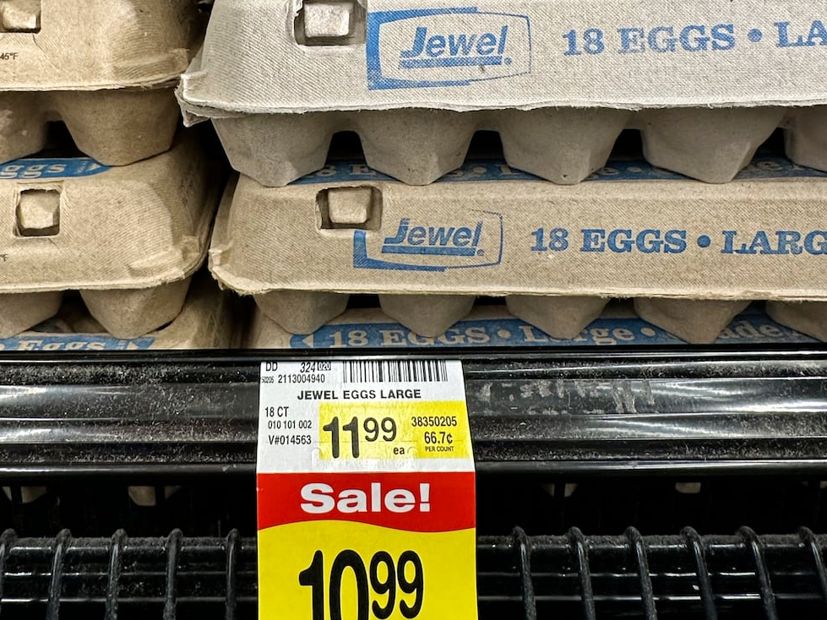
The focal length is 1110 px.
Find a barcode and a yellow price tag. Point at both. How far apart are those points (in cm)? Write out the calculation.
Barcode: pixel (395, 372), depth ≈ 35.1 cm
Yellow price tag: pixel (367, 550), depth ≈ 33.1 cm
Difference in the image plane ≈ 5.3 cm
Depth difference = 35.1 - 33.1 = 2.0 cm
Straight-line distance = √(difference in the image plane² + depth difference²) = √(5.3² + 2.0²) = 5.7 cm
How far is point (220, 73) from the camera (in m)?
0.453
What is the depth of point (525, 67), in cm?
43.8
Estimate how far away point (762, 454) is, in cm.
34.4
